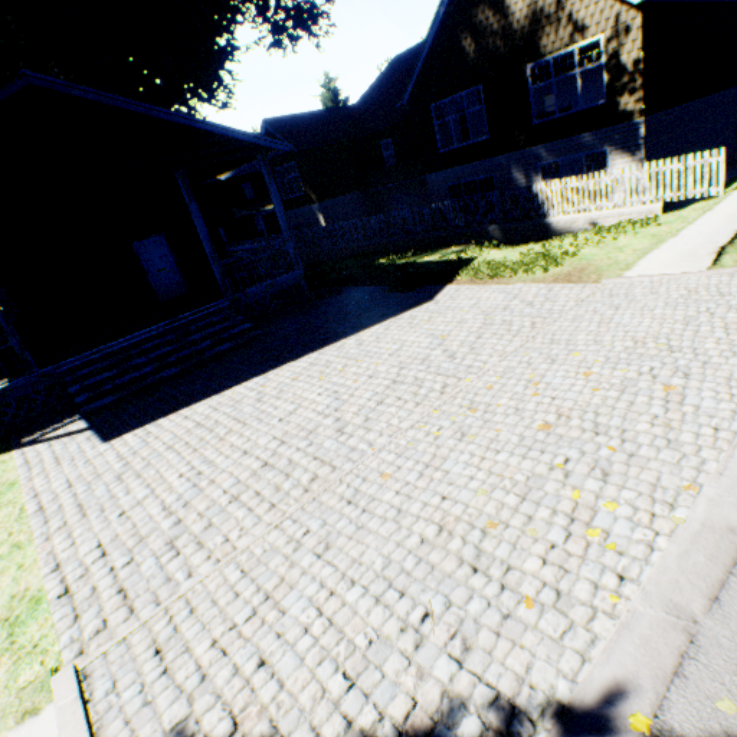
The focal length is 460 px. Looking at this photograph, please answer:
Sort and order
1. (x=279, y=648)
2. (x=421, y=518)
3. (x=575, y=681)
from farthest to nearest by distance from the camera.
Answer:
(x=421, y=518)
(x=279, y=648)
(x=575, y=681)

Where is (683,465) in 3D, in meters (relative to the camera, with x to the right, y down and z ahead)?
(2.82, 0.88, 4.07)

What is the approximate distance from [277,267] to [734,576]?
13.1 meters

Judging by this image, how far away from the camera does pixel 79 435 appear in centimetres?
923

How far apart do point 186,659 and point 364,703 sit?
1.58 meters

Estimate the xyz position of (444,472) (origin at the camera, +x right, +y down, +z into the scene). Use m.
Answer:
(0.81, 1.13, 4.91)

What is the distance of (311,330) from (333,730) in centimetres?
965

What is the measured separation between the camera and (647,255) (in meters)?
9.77

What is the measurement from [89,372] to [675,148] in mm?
21634

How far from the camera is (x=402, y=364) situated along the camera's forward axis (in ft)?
26.6

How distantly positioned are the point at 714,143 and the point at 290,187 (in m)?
26.1

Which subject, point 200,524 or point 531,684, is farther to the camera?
point 200,524

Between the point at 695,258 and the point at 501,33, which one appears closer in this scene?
the point at 695,258

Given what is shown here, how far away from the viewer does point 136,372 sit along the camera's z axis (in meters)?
11.1

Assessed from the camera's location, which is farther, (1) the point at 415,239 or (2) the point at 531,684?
(1) the point at 415,239

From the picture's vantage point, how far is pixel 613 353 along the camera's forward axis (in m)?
6.29

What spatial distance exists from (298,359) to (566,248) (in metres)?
8.03

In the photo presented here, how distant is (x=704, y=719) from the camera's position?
2389 millimetres

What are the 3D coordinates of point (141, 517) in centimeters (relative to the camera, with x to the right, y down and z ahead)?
(-286, 189, 581)

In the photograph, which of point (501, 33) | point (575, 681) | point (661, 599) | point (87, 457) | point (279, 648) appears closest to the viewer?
point (575, 681)

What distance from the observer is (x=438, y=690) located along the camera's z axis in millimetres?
2881

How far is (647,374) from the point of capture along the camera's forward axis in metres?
5.55

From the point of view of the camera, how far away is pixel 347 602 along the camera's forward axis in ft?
12.0
